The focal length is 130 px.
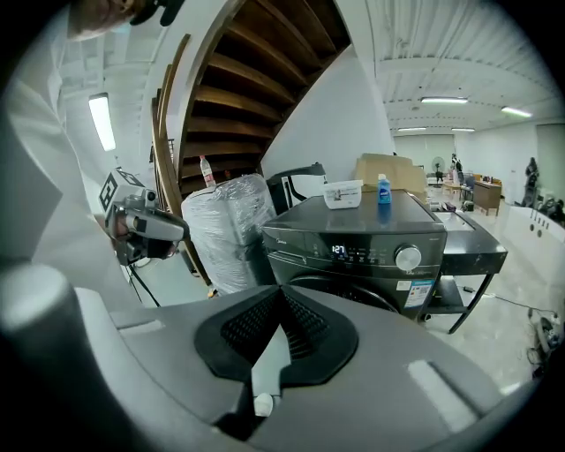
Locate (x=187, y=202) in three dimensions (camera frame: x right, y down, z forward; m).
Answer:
(-0.701, -0.137, 0.850)

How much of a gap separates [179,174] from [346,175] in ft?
6.196

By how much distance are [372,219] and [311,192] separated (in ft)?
3.248

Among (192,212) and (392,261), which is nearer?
(392,261)

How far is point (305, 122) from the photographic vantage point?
1.463 m

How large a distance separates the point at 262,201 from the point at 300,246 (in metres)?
0.587

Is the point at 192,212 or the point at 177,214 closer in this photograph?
the point at 192,212

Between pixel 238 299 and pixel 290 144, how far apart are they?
1.964 meters

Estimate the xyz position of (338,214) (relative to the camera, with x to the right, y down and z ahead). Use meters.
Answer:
(0.197, -0.022, 0.451)

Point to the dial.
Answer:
[407, 259]

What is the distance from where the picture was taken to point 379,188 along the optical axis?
438 millimetres

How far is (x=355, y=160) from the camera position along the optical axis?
1.390 meters

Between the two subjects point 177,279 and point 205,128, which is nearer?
point 205,128

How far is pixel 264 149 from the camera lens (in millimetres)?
1866

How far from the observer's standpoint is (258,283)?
2.936ft

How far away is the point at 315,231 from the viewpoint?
14.75 inches

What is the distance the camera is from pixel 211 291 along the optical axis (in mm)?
1239

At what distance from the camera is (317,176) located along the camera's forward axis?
4.185 ft
